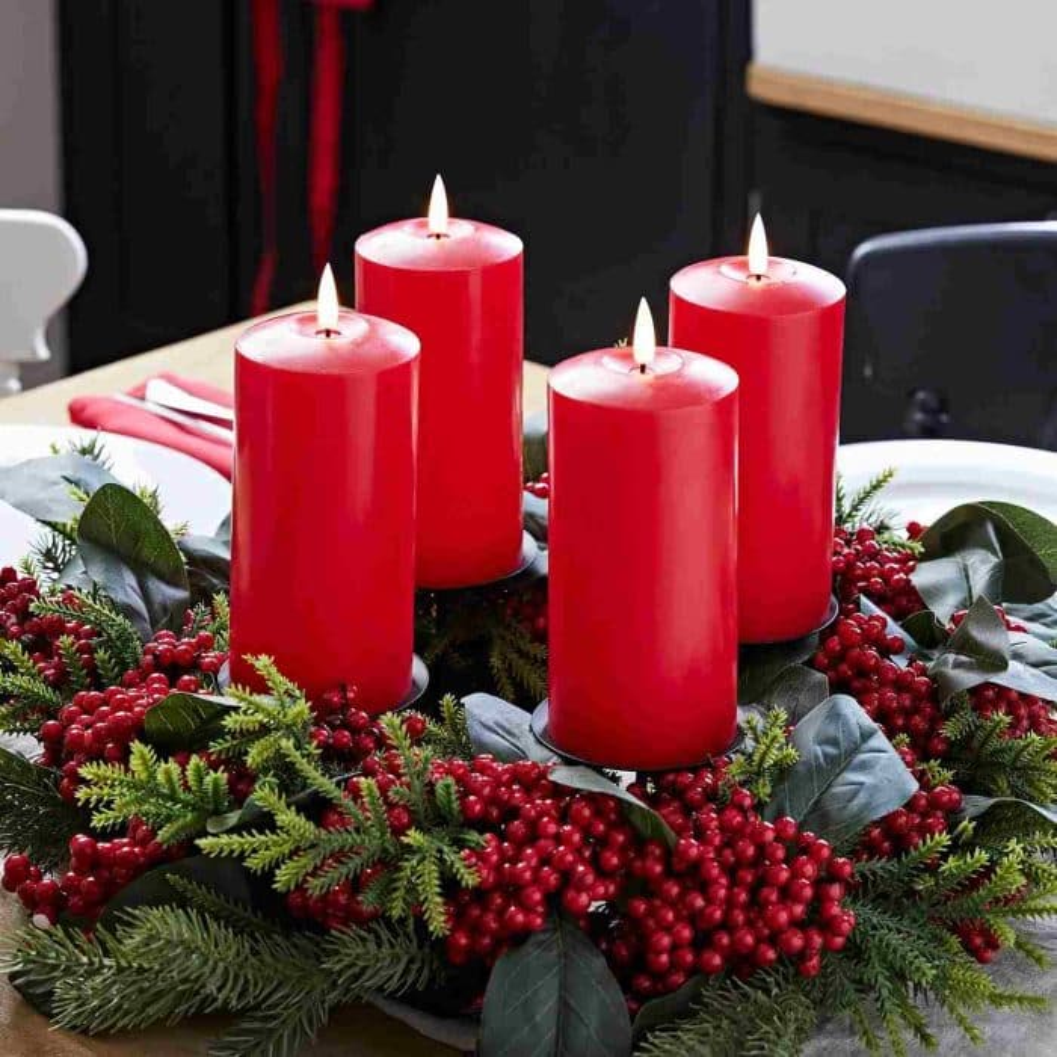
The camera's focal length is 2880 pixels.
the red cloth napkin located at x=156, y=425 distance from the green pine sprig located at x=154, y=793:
66.0 centimetres.
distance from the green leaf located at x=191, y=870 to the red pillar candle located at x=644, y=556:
20.8 centimetres.
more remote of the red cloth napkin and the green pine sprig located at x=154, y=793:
The red cloth napkin.
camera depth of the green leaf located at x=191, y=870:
108.9 centimetres.
